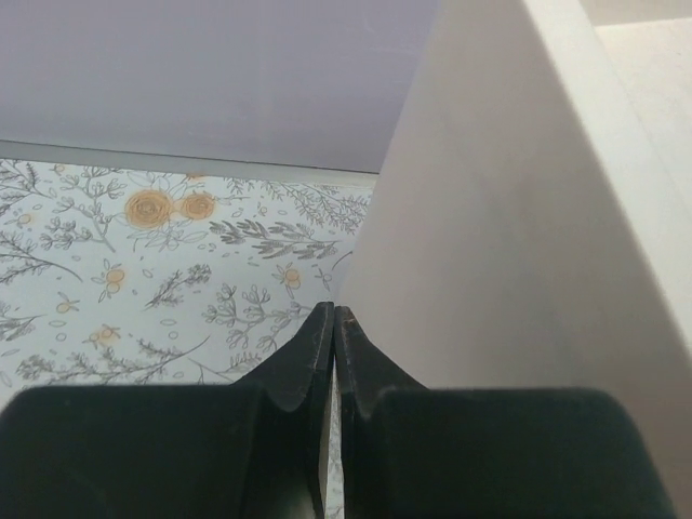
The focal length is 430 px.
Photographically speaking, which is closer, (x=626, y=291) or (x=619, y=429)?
(x=619, y=429)

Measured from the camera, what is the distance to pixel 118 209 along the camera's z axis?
14.09 inches

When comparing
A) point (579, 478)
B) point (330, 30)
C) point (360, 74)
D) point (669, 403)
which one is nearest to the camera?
point (579, 478)

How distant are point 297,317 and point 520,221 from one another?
0.24 meters

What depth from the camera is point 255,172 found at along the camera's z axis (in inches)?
15.86

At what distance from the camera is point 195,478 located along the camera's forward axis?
2.9 cm

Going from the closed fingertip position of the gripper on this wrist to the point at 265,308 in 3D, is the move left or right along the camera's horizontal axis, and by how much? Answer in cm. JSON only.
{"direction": "left", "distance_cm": 5.6}

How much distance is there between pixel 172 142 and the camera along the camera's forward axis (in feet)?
1.29

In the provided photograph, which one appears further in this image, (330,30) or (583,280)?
(330,30)

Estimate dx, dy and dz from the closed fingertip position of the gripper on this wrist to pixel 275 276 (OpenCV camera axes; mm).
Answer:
(-50, -7, 200)

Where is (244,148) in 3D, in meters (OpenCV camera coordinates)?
(-0.088, -0.109, 0.401)

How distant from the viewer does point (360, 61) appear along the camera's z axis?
32.4cm

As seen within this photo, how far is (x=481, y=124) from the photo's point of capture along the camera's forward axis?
0.420 feet

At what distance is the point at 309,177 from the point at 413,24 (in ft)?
0.53

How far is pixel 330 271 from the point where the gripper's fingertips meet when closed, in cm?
20.8

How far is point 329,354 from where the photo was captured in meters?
0.10

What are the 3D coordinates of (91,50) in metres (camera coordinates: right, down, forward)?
(-0.184, -0.159, 0.313)

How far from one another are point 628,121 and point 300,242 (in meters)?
0.29

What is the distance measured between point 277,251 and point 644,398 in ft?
0.99

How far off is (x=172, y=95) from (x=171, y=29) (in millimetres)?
60

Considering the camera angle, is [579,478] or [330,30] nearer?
[579,478]

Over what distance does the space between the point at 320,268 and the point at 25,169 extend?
10.67 inches

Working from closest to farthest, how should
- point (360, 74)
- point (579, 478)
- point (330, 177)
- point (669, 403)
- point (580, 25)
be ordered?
1. point (579, 478)
2. point (669, 403)
3. point (580, 25)
4. point (360, 74)
5. point (330, 177)

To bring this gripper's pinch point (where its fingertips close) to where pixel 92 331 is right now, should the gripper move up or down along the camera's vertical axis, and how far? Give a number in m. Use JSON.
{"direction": "down", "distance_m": 0.032}

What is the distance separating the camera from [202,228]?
360mm

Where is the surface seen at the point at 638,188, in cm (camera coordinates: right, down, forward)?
(6.0, -1.5, 8.3)

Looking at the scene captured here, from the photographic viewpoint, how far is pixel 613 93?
3.64 inches
